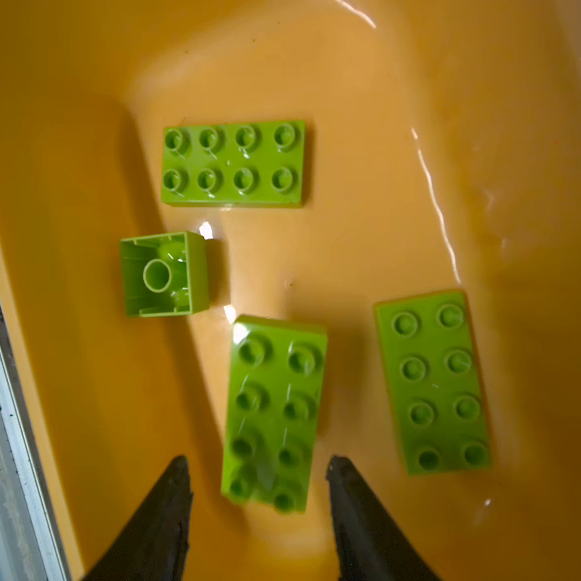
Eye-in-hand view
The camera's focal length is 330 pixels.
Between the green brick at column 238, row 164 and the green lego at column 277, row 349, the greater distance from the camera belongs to the green brick.
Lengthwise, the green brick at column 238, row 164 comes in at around 2.4 inches.
